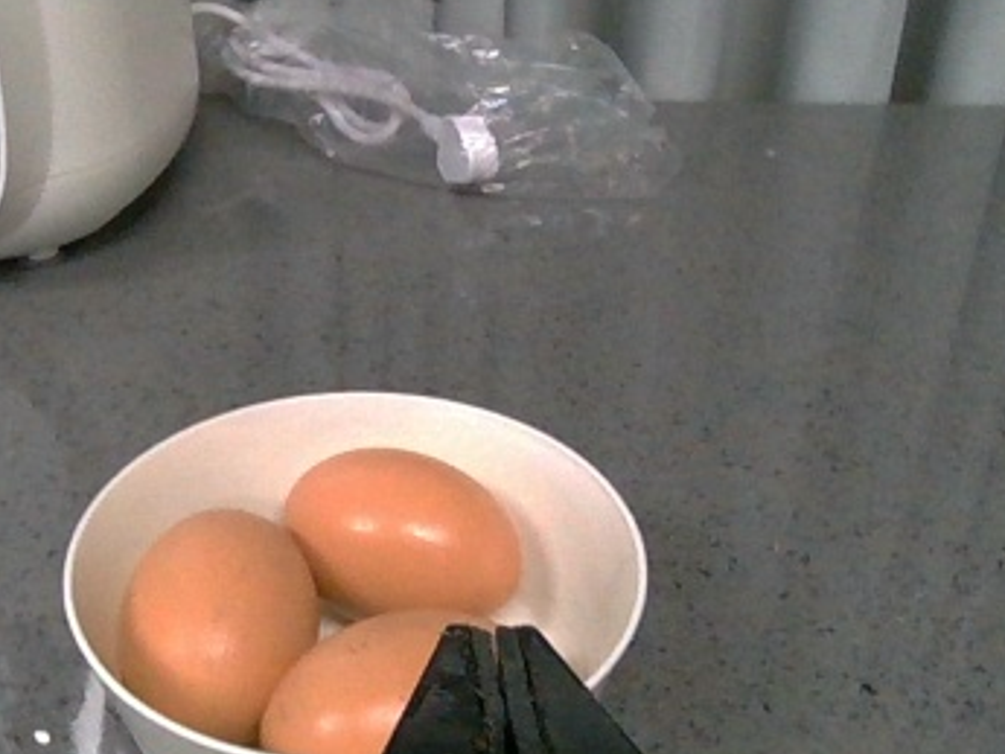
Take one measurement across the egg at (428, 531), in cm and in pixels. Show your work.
True size ≈ 5.1 cm
Endpoints: (292, 531), (517, 531)
Apparent size = 517 - 292 = 225 px
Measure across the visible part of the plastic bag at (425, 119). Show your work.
True size ≈ 6.9 cm
Endpoints: (412, 178), (445, 33)
Apparent size = √((445 - 412)² + (178 - 33)²) = 149 px
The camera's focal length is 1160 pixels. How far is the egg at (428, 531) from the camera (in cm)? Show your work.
Distance from the camera = focal length · true size / apparent size = 1160 · 5.1 / 225 = 26.3 cm
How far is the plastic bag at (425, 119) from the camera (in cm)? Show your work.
Distance from the camera = focal length · true size / apparent size = 1160 · 6.9 / 149 = 53.7 cm
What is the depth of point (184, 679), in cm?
22.5
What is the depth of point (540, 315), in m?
0.431
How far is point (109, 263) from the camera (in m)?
0.475
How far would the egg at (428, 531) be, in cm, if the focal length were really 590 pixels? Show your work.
Distance from the camera = focal length · true size / apparent size = 590 · 5.1 / 225 = 13.4 cm
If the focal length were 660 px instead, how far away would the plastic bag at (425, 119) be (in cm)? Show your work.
Distance from the camera = focal length · true size / apparent size = 660 · 6.9 / 149 = 30.6 cm
